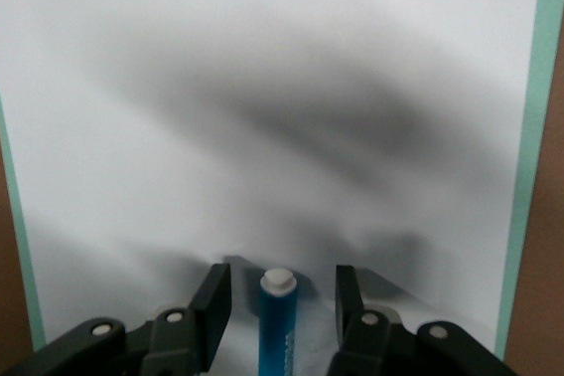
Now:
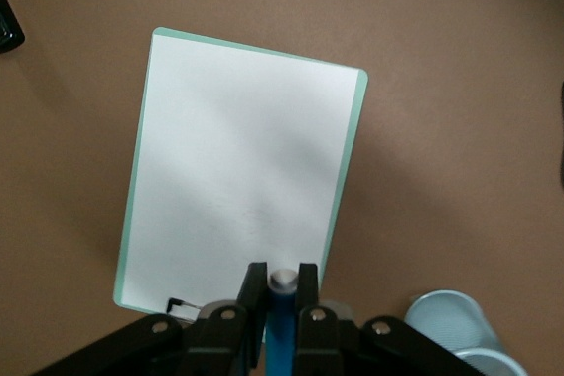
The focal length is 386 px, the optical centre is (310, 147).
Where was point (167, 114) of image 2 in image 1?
[58, 116]
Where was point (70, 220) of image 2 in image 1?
out of view
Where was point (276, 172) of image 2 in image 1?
[350, 211]
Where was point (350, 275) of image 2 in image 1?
out of view
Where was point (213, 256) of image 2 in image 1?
out of view
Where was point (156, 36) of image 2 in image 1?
out of view
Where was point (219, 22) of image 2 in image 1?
out of view
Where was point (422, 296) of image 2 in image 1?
out of view
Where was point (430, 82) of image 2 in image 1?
out of view
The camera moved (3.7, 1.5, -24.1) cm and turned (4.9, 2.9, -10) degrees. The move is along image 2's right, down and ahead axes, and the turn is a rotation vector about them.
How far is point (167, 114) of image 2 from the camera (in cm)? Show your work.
Same point in image 1: (58, 116)
Lens distortion: small
Without the rotation = (58, 116) rotated by (-4.9, -2.9, 10) degrees = (38, 102)
Parallax in x = 38 - 167 = -129 px
Pixels from centre = 38 - 310 = -272 px
Depth = (focal length · move right - pixels from centre · move ahead) / parallax = (386 · 3.7 - (-272) · (-24.1)) / (-129) = (1428.2 - 6555.2) / (-129) = -5127 / (-129) = 39.7 cm
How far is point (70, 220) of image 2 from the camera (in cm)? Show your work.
Same point in image 1: out of view, so can't triangulate
Depth by eye ≈ 42.2 cm
